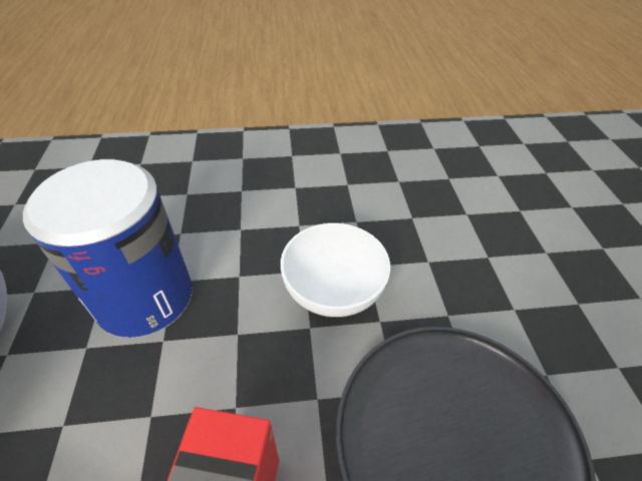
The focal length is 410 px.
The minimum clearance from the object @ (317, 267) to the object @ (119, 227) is 71 millimetres.
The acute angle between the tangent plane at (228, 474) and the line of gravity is 90°.
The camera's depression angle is 48°.
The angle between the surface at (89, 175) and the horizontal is 0°.
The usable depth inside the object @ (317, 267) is 29 millimetres.
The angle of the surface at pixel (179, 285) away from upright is 0°.
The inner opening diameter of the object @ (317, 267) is 80 millimetres.
